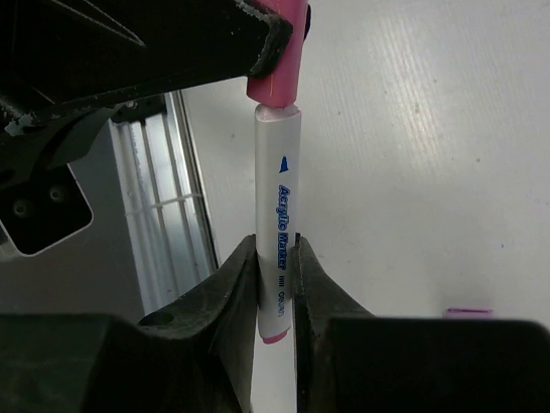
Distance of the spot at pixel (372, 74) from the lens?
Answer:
0.399 m
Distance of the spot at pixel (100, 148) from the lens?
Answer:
0.486 m
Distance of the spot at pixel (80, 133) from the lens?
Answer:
0.149 m
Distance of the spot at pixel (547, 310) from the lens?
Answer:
0.349 m
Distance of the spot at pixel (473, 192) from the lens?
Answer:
0.369 m
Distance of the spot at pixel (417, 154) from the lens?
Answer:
0.384 m
